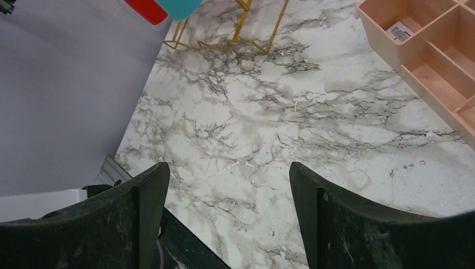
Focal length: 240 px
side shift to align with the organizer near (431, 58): 24.0 cm right
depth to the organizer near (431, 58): 29.3 cm
